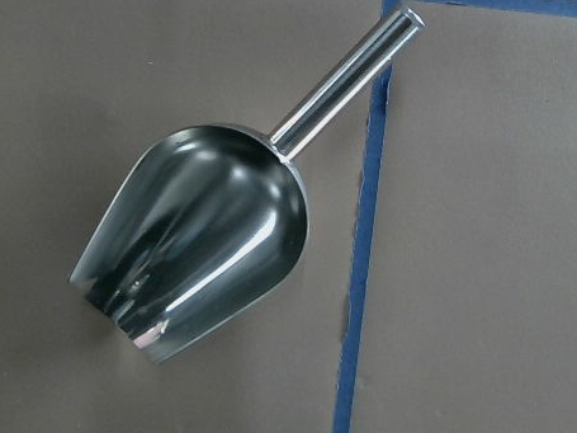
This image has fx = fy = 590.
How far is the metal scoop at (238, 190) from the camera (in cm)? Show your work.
Real span ≈ 23.4 cm
Edge pixels: (112, 317), (415, 14)
Span in the image = √((415 - 112)² + (317 - 14)²) = 429 px
Depth = focal length · real span / span in the image = 590 · 23.4 / 429 = 32.2 cm
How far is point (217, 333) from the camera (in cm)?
34.9
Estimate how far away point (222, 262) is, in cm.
31.6
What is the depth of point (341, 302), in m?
0.348
